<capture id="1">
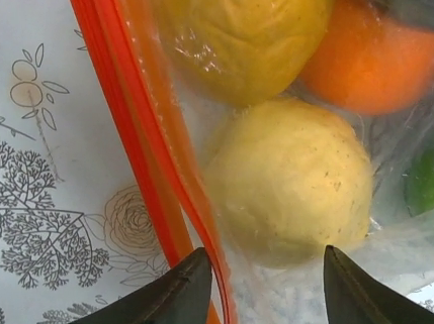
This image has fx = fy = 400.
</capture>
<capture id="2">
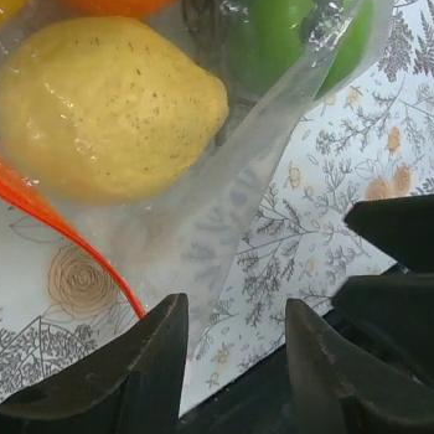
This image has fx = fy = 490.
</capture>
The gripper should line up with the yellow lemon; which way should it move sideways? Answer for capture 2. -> left
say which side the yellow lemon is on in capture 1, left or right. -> right
